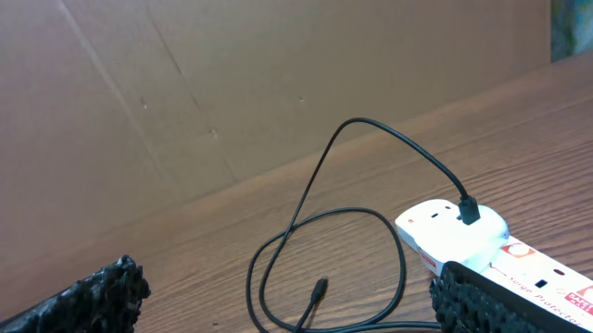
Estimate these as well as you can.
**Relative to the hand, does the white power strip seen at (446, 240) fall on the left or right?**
Right

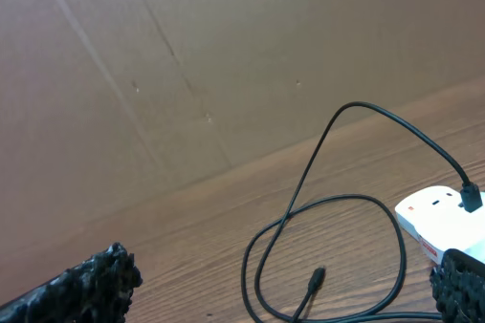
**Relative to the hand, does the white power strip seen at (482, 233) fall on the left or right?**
Right

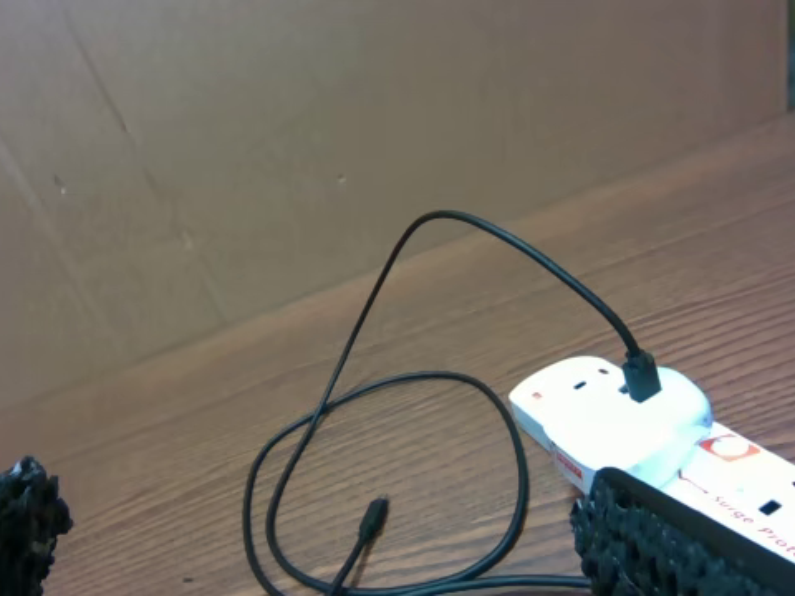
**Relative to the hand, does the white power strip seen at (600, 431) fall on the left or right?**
Right

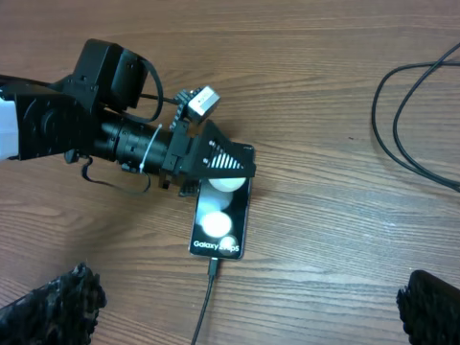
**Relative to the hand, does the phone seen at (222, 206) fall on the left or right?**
Left

